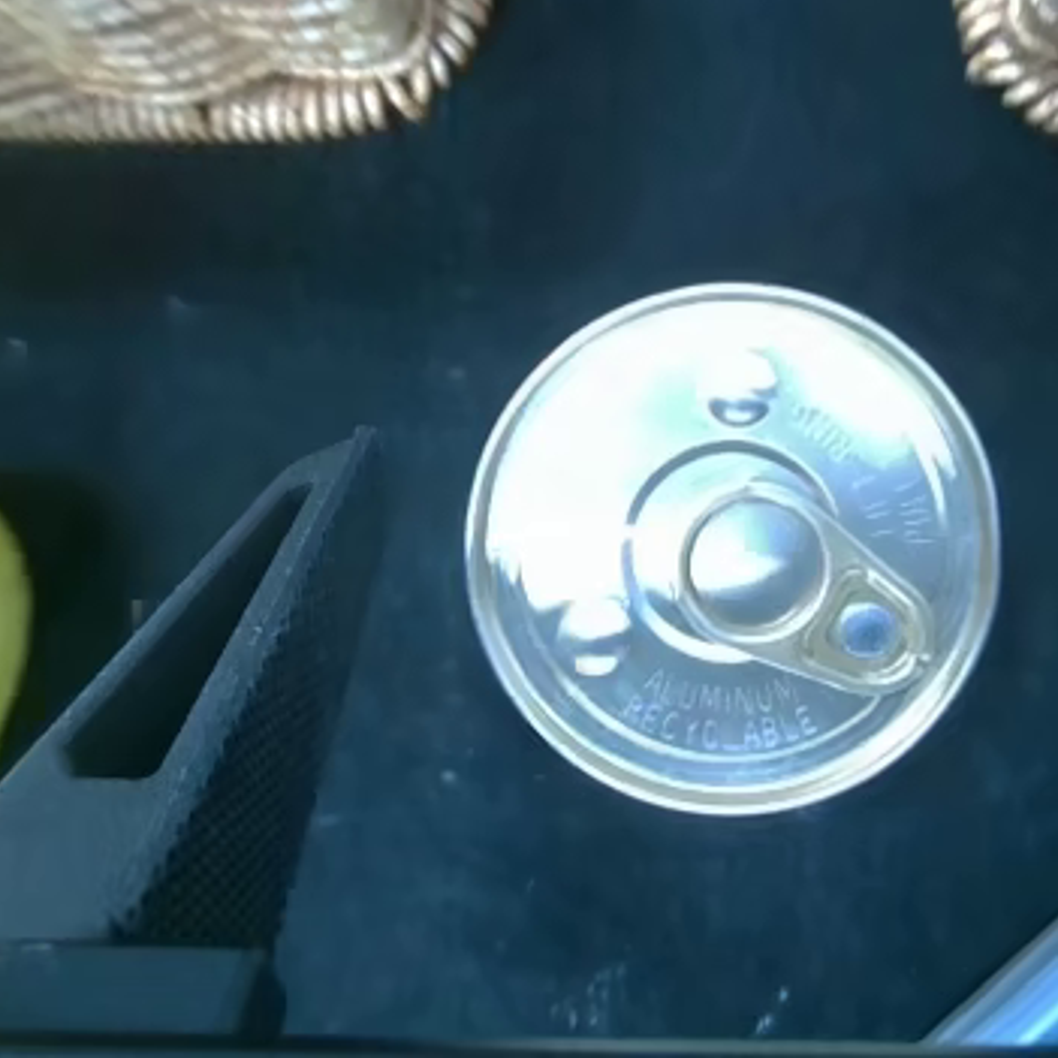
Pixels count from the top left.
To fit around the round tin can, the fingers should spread 0.065 meters.
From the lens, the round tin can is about 0.120 meters away.
